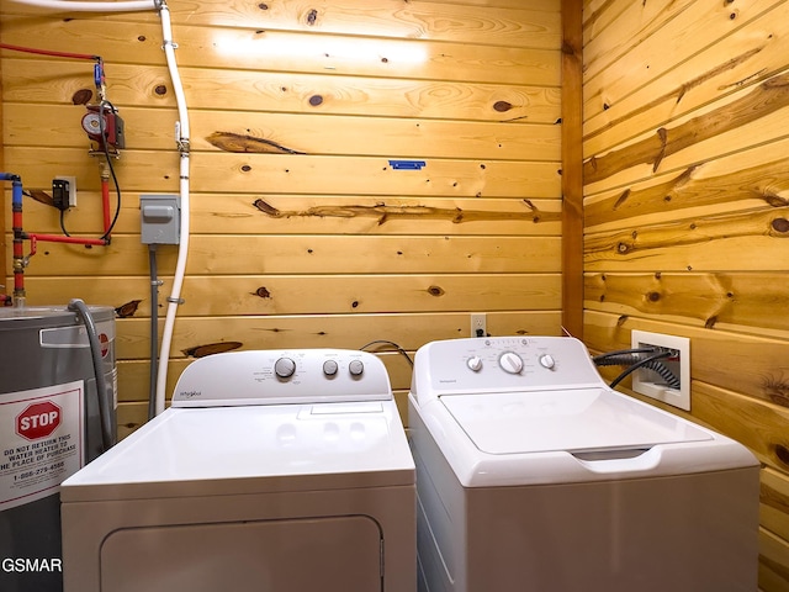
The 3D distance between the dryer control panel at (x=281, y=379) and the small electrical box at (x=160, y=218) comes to 0.77 m.
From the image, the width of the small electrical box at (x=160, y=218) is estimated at 0.14 m.
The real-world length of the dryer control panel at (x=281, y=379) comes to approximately 0.68 m.
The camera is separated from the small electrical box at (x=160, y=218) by 1.74 m.
